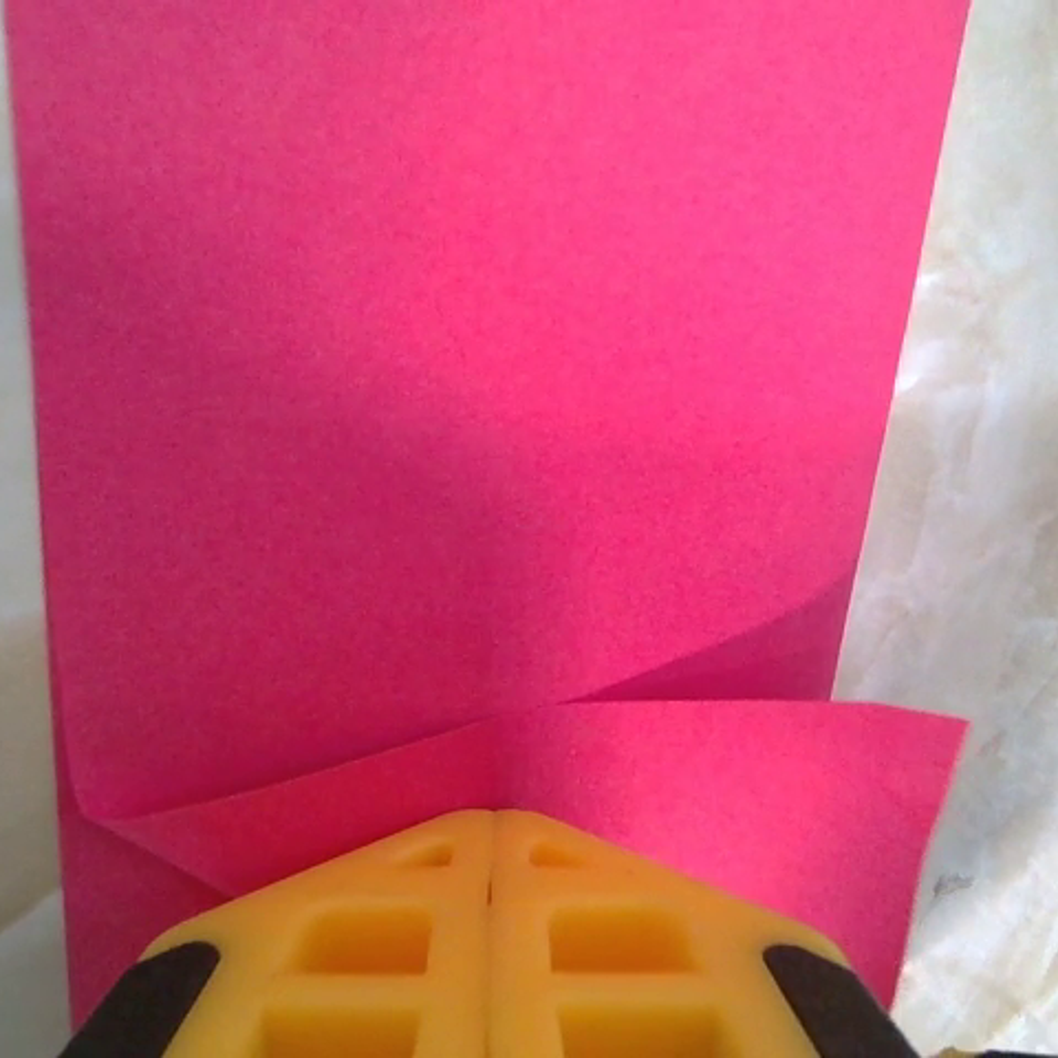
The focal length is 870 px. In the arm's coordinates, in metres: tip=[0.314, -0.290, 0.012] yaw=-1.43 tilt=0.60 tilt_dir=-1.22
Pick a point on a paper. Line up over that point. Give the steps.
Paper: pixel (466, 329)
Where the gripper would land: (489, 850)
Offset right in the image ≈ -0.002 m
Offset up in the image ≈ 0.055 m
Image right, in the arm's axes = (cos(yaw), sin(yaw)) = (cos(-1.43), sin(-1.43)) = (0.140, -0.990)
Image up, in the arm's axes = (-sin(yaw), cos(yaw)) = (0.990, 0.140)
Move = offset right × image right + offset up × image up = -0.002 × (0.140, -0.990) + 0.055 × (0.990, 0.140) = (0.054, 0.010) m
Goal = tip + move = (0.314, -0.290) + (0.054, 0.010) = (0.368, -0.280) m
Length of the move = √(0.054² + 0.010²) = 0.055 m
Already lined up (within 0.02 m)? 0.055 ≥ 0.02, so no
